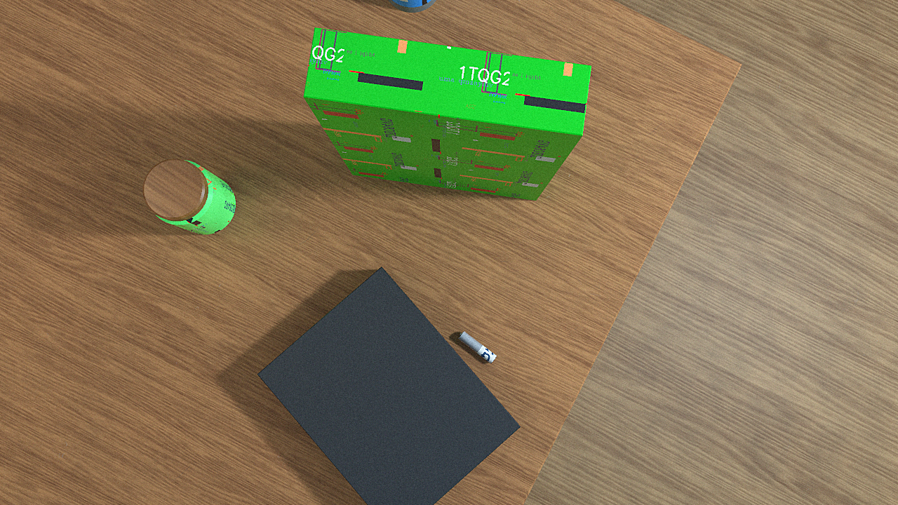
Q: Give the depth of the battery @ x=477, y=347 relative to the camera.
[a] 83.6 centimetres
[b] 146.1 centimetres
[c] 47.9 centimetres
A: [a] 83.6 centimetres
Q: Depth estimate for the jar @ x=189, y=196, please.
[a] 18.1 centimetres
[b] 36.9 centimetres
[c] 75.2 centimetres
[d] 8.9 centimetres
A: [c] 75.2 centimetres
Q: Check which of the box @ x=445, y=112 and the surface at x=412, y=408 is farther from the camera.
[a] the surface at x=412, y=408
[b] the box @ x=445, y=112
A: [a] the surface at x=412, y=408
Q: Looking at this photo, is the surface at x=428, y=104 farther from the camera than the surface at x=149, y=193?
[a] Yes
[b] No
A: [b] No
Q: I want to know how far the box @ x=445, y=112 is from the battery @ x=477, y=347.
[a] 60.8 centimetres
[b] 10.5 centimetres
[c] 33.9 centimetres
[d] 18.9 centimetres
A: [c] 33.9 centimetres
